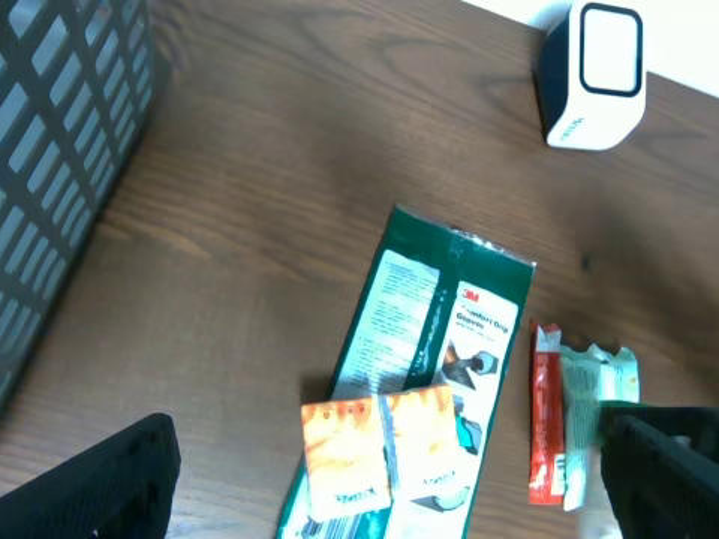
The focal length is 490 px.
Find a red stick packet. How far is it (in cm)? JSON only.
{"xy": [548, 481], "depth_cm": 39.6}
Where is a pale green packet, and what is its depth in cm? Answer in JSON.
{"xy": [601, 375], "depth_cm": 41.3}
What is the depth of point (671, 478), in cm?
7.3
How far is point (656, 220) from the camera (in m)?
0.514
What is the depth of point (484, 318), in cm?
42.0
